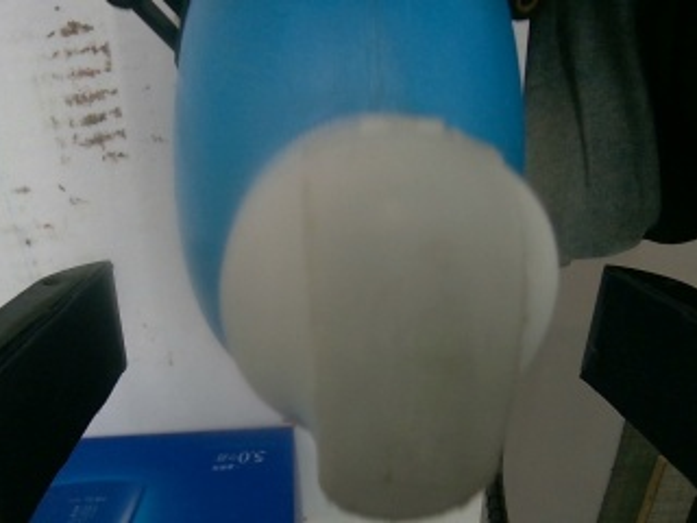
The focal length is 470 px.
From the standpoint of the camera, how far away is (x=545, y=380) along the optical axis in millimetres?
1153

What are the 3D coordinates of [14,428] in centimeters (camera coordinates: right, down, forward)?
(-5.4, 2.7, 7.2)

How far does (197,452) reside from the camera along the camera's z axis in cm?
30.4

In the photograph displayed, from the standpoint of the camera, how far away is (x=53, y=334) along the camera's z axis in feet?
0.270

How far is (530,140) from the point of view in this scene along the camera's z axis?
1.359 ft

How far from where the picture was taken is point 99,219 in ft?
0.869

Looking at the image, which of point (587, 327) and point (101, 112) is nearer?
point (101, 112)

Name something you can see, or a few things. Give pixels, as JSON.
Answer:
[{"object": "white cap", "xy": [388, 317]}]

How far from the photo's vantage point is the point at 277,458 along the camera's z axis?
300 millimetres

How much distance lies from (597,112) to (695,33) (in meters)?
0.074

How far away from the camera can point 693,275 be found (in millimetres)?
1109

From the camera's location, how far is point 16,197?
0.834 ft

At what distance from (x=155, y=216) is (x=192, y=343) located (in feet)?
0.283

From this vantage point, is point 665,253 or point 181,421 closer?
point 181,421

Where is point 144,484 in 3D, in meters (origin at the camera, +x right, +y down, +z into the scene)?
(-0.125, 0.137, 0.278)

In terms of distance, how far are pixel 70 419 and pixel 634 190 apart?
450 mm

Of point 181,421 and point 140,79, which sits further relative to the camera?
point 181,421
